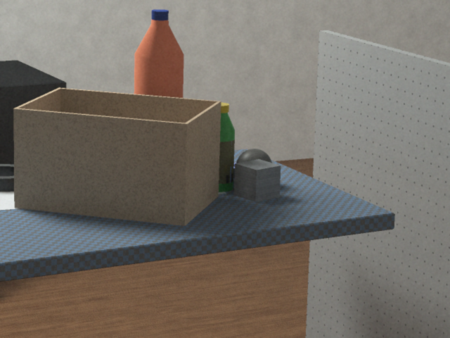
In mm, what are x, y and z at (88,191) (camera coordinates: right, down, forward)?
(-225, 37, 2420)

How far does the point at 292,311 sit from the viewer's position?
15.428 ft

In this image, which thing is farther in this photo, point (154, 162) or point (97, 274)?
point (97, 274)

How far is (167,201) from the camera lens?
2387 mm

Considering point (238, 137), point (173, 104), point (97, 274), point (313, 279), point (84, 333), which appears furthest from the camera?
point (238, 137)

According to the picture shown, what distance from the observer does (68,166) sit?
242.0 cm

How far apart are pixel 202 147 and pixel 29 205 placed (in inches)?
11.99

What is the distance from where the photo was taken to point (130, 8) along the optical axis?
244.54 inches

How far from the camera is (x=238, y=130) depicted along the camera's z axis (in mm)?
6571

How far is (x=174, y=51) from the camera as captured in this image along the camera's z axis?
8.471ft

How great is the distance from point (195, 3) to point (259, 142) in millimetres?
722

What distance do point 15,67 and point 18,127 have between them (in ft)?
10.06

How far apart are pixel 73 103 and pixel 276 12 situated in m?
3.98

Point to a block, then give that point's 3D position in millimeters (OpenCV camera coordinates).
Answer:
(256, 180), at (55, 20, 2540)

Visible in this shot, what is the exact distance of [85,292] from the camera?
4825mm

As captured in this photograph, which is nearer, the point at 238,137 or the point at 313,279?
the point at 313,279

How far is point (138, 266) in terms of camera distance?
511.2 cm

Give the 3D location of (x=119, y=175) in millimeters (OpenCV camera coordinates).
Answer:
(-172, 11, 2399)
